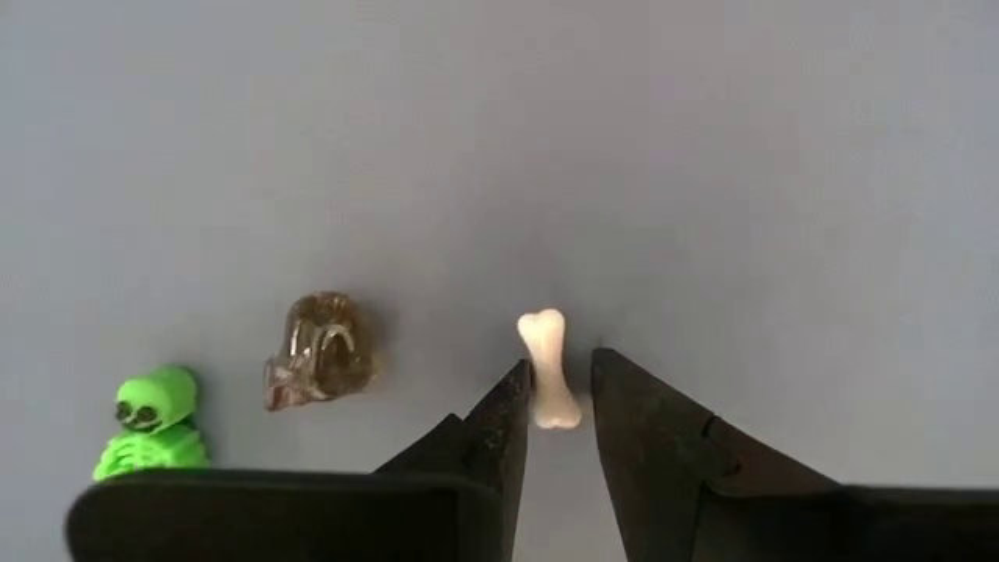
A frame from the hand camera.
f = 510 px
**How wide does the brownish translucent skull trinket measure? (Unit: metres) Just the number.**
0.02

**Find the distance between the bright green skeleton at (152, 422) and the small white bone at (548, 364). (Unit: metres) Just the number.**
0.08

